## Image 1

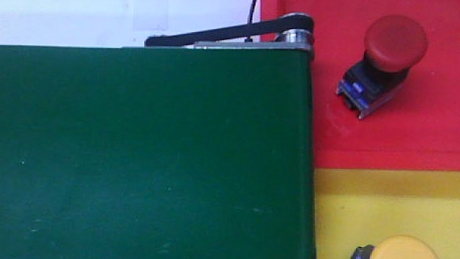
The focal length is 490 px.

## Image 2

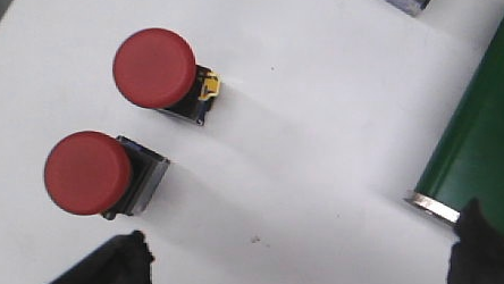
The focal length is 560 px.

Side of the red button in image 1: right.
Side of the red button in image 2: left.
